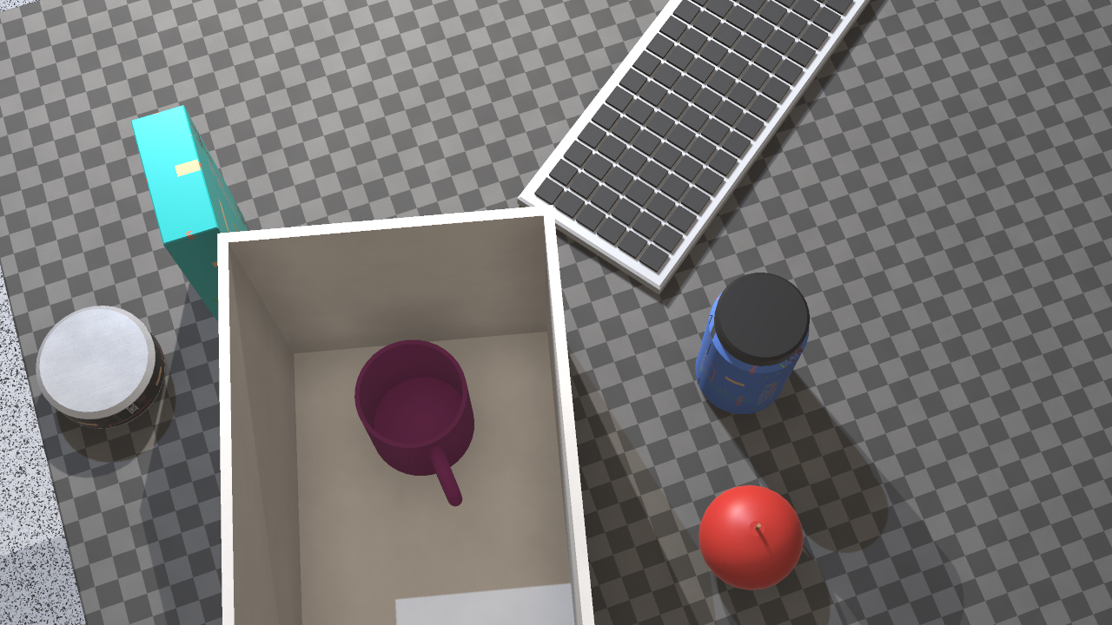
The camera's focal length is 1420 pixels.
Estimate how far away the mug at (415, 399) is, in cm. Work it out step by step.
Physical span ≈ 9.6 cm
Edge pixels: (403, 472), (426, 341)
Apparent span = sqrt((426 - 403)^2 + (472 - 341)^2) = 133 px
Depth = focal length * physical span / apparent span = 1420 * 9.6 / 133 = 102.5 cm
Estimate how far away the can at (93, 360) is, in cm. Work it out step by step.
Physical span ≈ 8.9 cm
Edge pixels: (57, 324), (144, 411)
Apparent span = sqrt((144 - 57)^2 + (411 - 324)^2) = 123 px
Depth = focal length * physical span / apparent span = 1420 * 8.9 / 123 = 102.7 cm
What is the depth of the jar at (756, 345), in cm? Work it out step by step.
Physical span ≈ 6.4 cm
Edge pixels: (708, 321), (795, 365)
Apparent span = sqrt((795 - 708)^2 + (365 - 321)^2) = 97 px
Depth = focal length * physical span / apparent span = 1420 * 6.4 / 97 = 93.7 cm
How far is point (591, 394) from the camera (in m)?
1.03
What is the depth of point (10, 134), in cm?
110.6
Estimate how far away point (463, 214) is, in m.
0.84
